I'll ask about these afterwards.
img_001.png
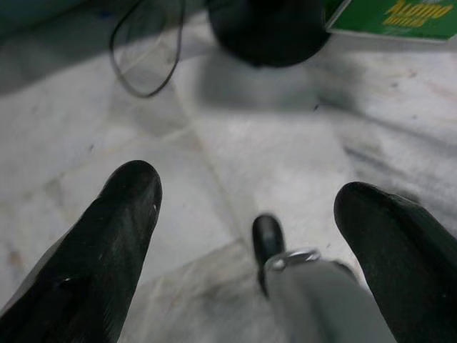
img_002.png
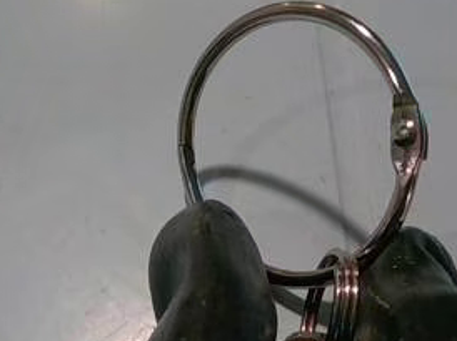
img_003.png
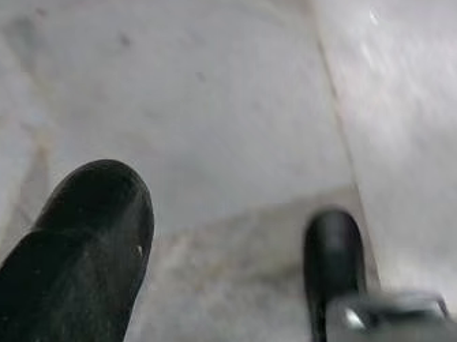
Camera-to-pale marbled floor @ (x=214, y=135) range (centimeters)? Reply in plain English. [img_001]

Looks like 66.9 cm.

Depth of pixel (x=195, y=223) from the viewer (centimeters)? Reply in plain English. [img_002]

Looks like 9.5 cm.

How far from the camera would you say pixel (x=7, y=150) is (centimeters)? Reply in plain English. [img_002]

Close to 12.6 cm.

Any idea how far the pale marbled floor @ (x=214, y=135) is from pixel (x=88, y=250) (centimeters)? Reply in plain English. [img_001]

Just about 61.8 cm.

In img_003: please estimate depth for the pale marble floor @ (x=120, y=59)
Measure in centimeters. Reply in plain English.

Around 70.3 cm.

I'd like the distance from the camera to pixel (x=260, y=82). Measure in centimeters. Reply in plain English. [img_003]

Somewhere near 67.5 cm.

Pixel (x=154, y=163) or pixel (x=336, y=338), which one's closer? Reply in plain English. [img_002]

Pixel (x=336, y=338), by the look of it.

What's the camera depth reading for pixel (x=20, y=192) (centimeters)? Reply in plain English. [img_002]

About 12.0 cm.

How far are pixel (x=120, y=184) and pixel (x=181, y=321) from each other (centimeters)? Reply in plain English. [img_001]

That's roughly 66.2 cm.

